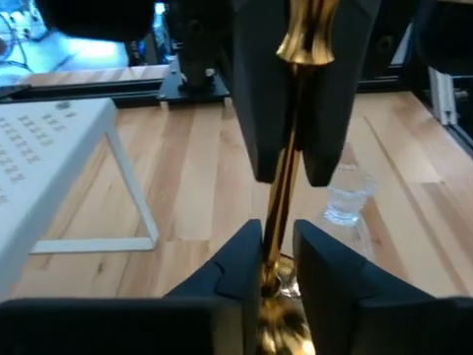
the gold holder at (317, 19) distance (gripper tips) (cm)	6.7
